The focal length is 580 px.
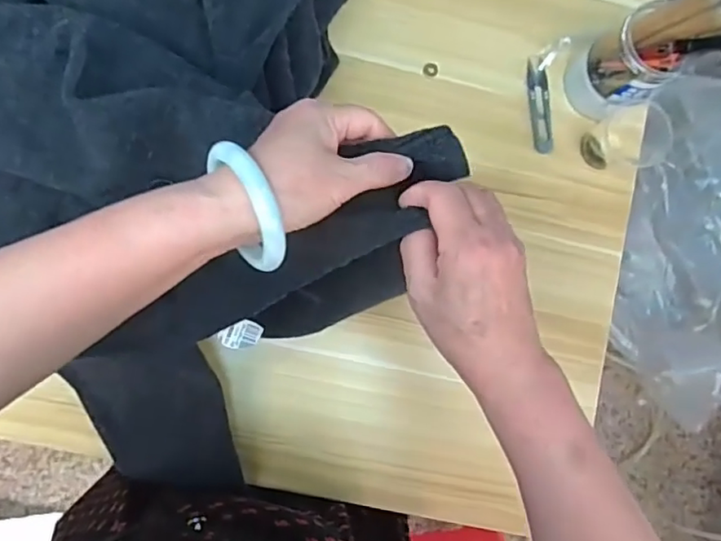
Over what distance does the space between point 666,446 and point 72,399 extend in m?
1.285

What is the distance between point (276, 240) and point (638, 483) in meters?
1.358

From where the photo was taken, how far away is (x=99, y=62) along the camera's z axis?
1.325 feet

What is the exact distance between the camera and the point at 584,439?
0.310 meters

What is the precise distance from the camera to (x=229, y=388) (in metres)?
0.575

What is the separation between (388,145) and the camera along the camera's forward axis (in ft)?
1.098

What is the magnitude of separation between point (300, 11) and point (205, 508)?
1.346ft

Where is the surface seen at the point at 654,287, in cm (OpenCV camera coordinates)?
(67.9, 3.8, 134.7)

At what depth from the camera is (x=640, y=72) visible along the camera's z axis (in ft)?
1.784

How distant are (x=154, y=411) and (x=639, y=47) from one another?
56.2 centimetres

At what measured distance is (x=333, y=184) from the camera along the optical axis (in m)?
0.299

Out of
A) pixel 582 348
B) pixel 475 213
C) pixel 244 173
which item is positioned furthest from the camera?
pixel 582 348

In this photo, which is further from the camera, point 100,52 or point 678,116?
point 678,116

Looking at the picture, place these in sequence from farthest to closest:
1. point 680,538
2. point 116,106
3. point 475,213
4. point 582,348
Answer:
1. point 680,538
2. point 582,348
3. point 116,106
4. point 475,213

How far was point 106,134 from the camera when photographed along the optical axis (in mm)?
385

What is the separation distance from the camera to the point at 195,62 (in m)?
0.453

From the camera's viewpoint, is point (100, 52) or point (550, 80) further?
point (550, 80)

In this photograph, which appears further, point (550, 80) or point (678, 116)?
point (678, 116)

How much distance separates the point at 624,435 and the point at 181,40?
4.278 feet

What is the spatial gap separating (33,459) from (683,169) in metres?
1.569

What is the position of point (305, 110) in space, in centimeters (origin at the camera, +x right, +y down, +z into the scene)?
(-2.9, -8.5, 30.7)

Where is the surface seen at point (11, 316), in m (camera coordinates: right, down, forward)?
(-0.148, 0.019, 0.245)

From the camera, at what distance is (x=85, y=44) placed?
1.306 feet
